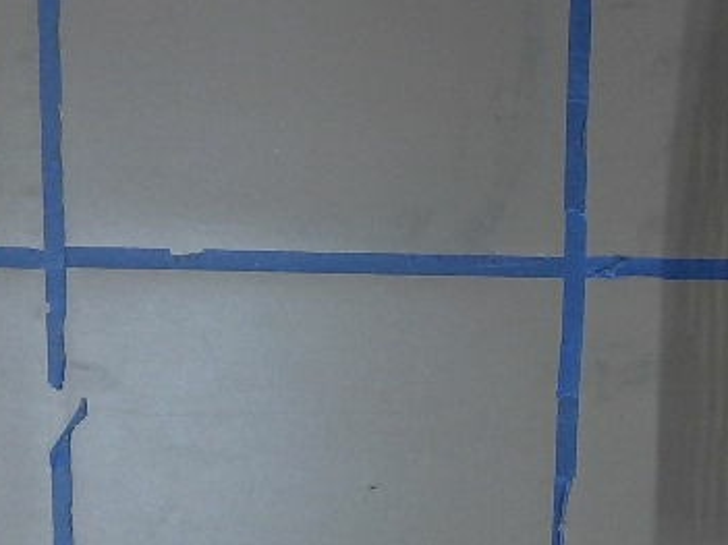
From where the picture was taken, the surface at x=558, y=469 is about 45.5 cm away.
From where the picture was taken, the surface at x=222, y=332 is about 47.0 cm away.
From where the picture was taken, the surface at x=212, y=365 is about 47.3 cm away.
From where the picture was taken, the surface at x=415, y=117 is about 44.4 cm away.
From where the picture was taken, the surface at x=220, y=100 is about 45.6 cm away.
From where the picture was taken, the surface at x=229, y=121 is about 45.6 cm away.
